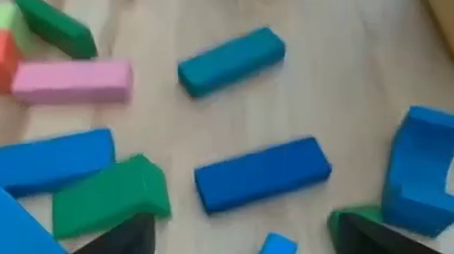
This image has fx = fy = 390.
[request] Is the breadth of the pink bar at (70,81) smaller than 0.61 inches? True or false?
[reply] false
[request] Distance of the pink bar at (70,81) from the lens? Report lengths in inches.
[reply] approx. 10.0 inches
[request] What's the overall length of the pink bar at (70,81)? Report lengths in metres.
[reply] approx. 0.077 metres
